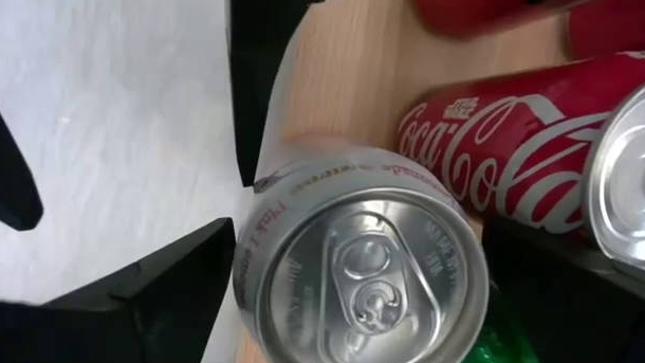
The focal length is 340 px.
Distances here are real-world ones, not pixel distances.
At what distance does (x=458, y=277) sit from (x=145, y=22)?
0.22 meters

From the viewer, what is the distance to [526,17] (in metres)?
0.13

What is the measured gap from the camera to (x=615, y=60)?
9.1cm

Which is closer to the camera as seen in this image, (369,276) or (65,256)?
(369,276)

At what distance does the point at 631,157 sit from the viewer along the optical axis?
0.08 metres

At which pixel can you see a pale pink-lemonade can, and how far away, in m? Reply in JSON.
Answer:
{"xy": [357, 267], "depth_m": 0.084}

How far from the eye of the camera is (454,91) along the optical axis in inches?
5.94

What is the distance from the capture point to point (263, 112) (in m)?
0.11

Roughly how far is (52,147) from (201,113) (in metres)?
0.09

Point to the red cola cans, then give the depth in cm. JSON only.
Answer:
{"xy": [516, 139], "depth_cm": 9.9}

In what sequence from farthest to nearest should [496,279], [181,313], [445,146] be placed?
[445,146] > [496,279] > [181,313]

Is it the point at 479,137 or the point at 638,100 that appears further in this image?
the point at 479,137

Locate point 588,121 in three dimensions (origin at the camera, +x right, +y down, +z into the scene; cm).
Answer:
(6.7, -1.5, 8.5)

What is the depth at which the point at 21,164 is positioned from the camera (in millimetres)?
110

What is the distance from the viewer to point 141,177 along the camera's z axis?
0.739 feet

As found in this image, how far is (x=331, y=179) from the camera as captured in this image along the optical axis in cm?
8.7

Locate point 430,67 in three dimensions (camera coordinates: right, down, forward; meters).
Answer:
(0.061, -0.065, 0.192)

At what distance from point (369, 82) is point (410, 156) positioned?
53 mm
